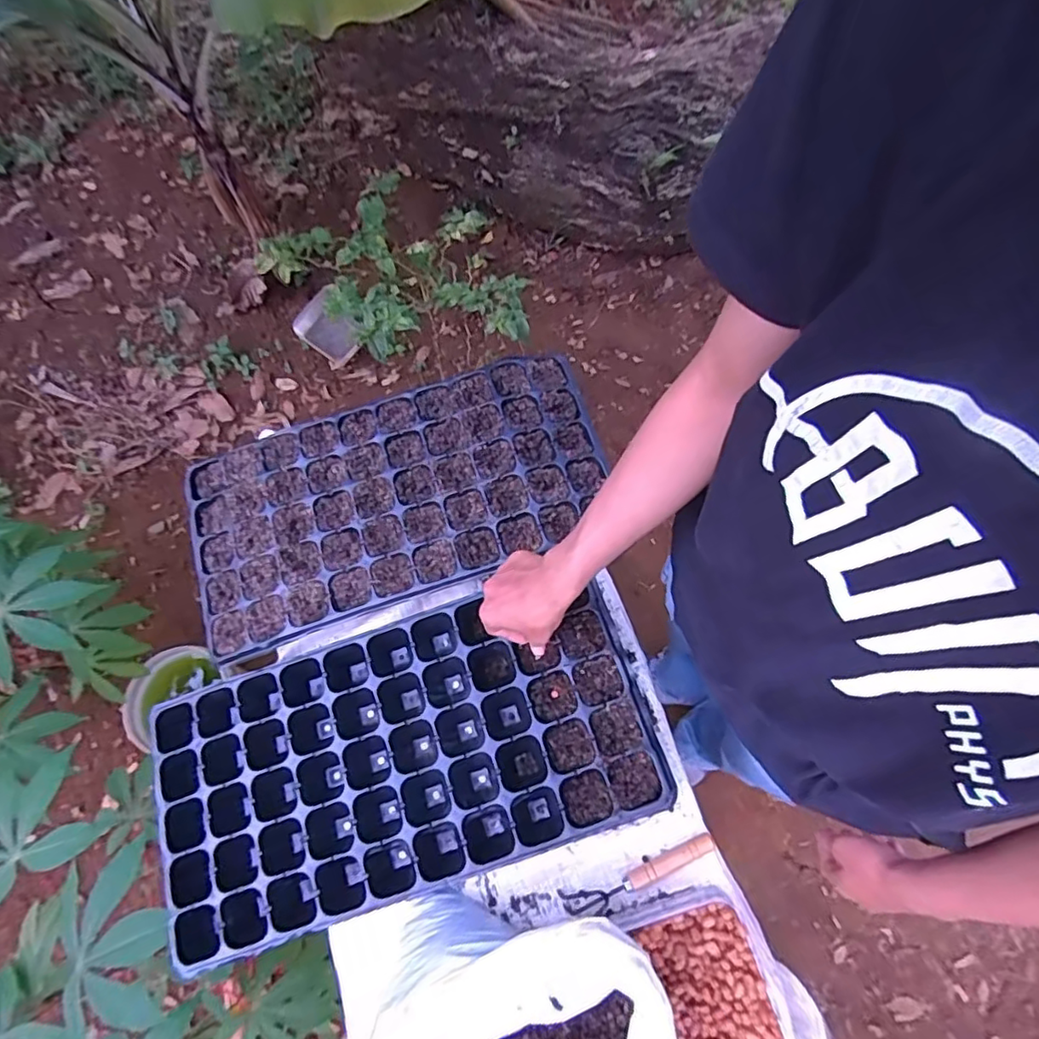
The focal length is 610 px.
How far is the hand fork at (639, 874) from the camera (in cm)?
61.3
